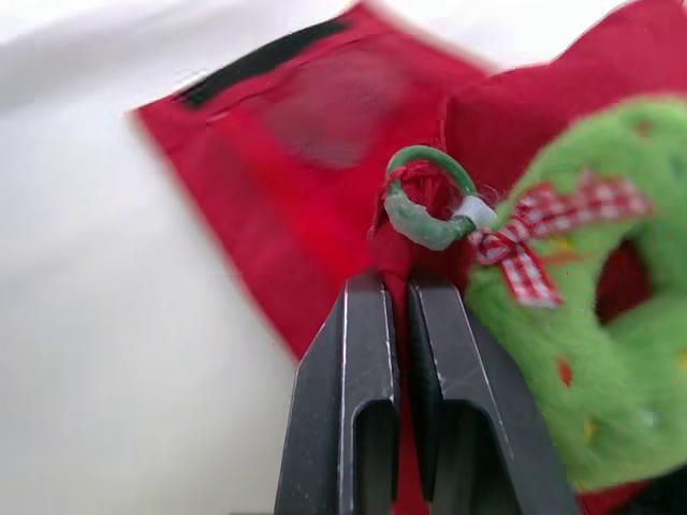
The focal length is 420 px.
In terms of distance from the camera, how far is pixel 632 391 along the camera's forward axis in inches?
2.61

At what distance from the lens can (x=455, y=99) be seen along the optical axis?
4.53 inches

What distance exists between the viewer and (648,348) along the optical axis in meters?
0.071

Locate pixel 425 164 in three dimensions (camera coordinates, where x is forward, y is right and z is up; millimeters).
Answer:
(99, 19, 22)

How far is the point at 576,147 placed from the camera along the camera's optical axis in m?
0.079

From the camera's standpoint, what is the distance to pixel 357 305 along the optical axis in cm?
7.2

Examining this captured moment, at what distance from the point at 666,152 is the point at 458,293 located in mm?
44

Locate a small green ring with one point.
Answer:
(424, 203)

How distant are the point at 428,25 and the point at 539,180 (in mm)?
241

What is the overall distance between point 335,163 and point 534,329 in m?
0.152

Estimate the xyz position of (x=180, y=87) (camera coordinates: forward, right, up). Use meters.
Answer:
(0.269, -0.107, 0.110)

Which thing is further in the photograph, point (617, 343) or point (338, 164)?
point (338, 164)

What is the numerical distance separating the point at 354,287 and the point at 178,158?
0.644ft

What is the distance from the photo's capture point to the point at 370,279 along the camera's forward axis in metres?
0.081

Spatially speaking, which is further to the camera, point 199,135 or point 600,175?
point 199,135

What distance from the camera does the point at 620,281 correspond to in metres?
0.080

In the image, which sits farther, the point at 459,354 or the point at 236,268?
the point at 236,268

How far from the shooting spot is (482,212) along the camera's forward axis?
85 mm
